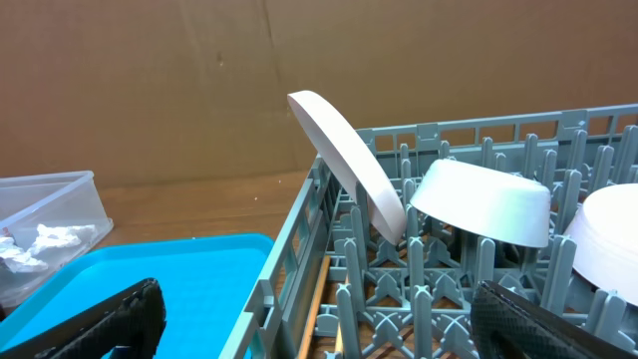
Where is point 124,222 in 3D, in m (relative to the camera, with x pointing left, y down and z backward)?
(0.339, 0.079, -0.568)

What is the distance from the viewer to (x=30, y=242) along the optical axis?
1.444 feet

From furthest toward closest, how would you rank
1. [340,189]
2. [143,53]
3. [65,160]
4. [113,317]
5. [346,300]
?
[65,160] → [143,53] → [340,189] → [346,300] → [113,317]

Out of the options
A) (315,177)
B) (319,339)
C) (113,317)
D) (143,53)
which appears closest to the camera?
(113,317)

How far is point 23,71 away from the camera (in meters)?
0.639

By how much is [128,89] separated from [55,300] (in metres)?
0.398

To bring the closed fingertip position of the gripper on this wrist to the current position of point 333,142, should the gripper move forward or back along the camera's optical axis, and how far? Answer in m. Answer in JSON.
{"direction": "forward", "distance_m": 0.151}

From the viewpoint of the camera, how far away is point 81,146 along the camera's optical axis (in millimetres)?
696

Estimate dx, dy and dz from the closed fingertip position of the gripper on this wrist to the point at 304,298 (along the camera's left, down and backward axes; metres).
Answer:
(0.010, 0.073, -0.196)

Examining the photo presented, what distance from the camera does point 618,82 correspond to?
510mm

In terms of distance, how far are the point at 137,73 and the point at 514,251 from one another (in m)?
0.666

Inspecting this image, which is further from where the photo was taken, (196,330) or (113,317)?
(196,330)

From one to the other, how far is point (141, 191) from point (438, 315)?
2.091 feet

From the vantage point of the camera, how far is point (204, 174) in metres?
0.684

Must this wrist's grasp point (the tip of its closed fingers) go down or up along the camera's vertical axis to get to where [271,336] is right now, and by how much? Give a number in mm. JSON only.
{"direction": "down", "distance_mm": 75}

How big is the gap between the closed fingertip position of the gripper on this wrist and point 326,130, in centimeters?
17.0

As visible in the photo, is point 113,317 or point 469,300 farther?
point 469,300

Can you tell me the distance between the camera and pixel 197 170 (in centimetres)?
68.1

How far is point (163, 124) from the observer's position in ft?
2.119

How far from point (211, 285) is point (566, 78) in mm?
618

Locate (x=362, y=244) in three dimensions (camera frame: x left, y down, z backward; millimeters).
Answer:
(-46, 66, -322)

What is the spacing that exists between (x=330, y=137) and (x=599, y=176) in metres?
0.354

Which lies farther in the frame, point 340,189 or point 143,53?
point 143,53

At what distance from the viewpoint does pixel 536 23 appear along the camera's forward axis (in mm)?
493

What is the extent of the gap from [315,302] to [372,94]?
0.389 metres

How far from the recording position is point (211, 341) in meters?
0.308

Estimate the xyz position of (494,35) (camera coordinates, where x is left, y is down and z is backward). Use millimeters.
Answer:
(-283, -226, -507)
